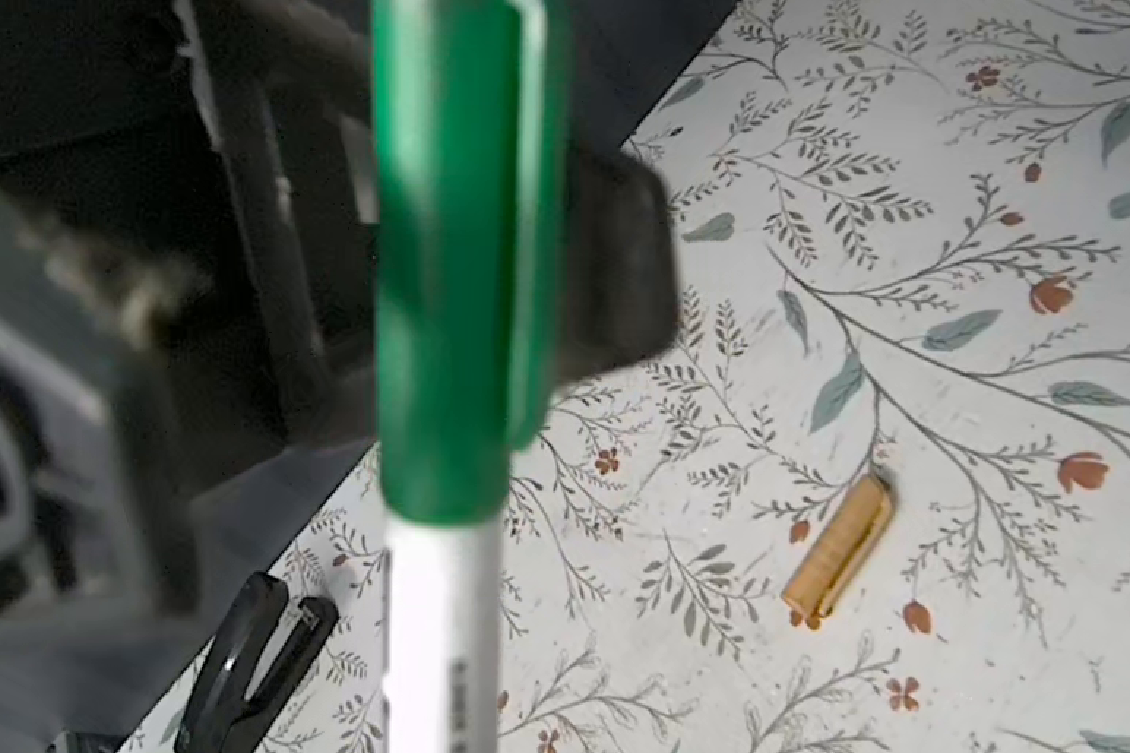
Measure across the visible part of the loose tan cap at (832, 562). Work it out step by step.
Actual size ≈ 6.4 cm
Endpoints: (793, 622), (888, 478)
Size in pixels = sqrt((888 - 793)^2 + (622 - 478)^2) = 173 px
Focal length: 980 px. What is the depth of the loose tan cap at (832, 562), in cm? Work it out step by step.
Distance = focal length * actual size / size in pixels = 980 * 6.4 / 173 = 36.3 cm
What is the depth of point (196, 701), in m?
0.532
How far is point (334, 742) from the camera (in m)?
0.500
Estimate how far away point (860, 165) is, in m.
0.488
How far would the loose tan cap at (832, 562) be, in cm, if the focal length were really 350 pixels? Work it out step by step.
Distance = focal length * actual size / size in pixels = 350 * 6.4 / 173 = 12.9 cm
